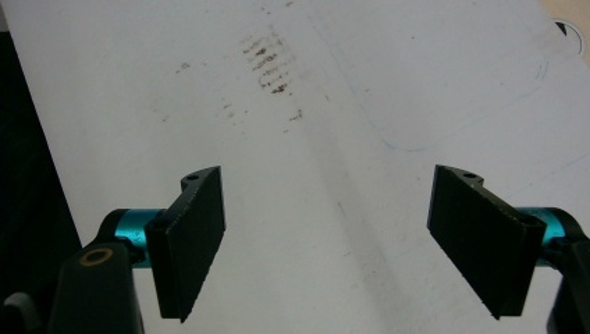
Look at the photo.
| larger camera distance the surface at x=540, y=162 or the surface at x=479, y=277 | the surface at x=540, y=162 |
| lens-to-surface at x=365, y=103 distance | 11.4in |
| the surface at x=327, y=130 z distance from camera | 11.4in |
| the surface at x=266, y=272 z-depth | 10.7in |
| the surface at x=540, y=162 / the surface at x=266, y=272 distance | 10.5in |
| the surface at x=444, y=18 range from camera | 11.8in |
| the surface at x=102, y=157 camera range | 11.9in |
